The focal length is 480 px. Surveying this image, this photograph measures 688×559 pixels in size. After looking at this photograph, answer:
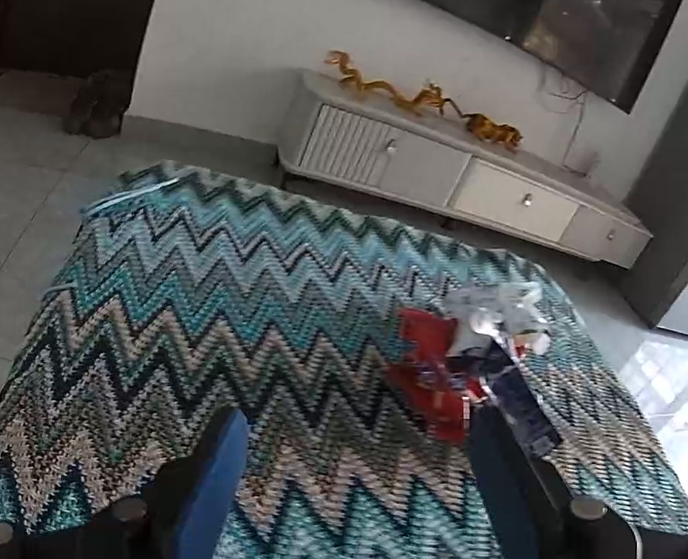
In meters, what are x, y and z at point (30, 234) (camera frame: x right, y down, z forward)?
(-0.827, -0.123, 1.053)

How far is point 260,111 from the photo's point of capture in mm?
1696

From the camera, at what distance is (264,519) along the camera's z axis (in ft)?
0.79

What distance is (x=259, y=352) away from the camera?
34.5cm

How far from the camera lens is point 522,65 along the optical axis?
1736 mm

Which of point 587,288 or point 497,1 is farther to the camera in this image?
point 587,288

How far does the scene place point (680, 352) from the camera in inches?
77.41

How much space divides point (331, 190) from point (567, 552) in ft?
5.66

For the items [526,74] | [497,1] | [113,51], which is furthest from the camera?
[113,51]

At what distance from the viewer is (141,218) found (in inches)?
16.50

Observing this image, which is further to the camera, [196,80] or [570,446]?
[196,80]

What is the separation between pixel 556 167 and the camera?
2.01 meters

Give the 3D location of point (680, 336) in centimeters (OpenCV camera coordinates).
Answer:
(186.3, 30.7, 214.1)

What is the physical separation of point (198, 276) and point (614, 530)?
0.37m

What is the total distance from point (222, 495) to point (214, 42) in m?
1.74

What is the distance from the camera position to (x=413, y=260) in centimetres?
55.3

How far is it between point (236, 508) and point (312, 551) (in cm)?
4.9

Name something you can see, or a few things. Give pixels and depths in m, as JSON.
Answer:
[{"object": "zigzag cloth", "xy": [226, 328], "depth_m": 0.353}]
